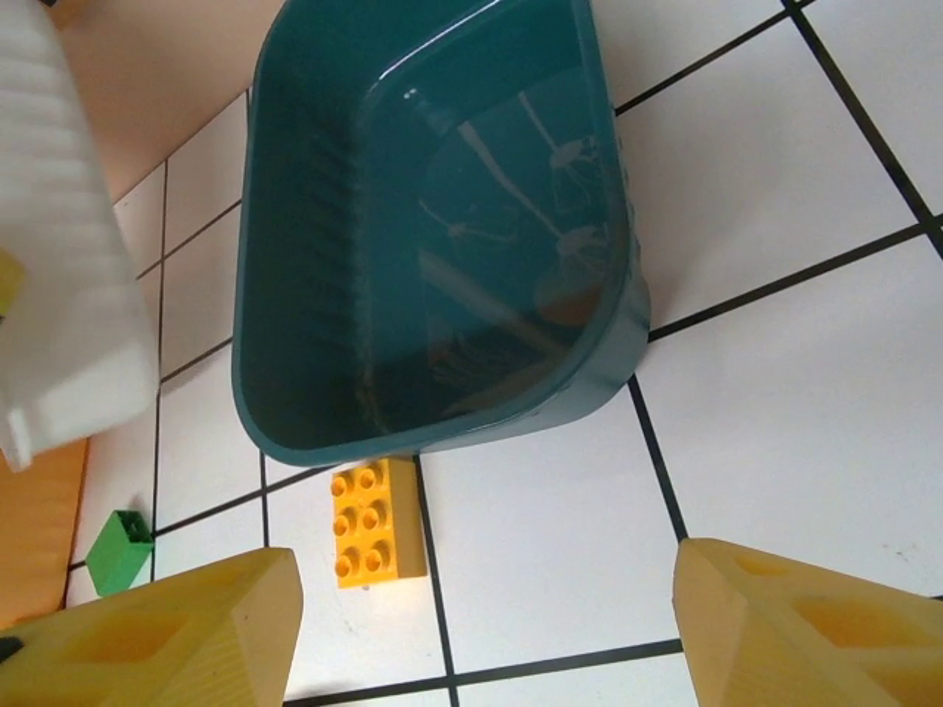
[request] Which half, top or bottom, does the small green brick at 115,558 occupy after the frame is given a three-quarter turn anticlockwise?
[reply] top
[request] For a narrow frame that holds only half the photo, right or left, which half should go in so the small green brick at 115,558 is included?
[reply] left
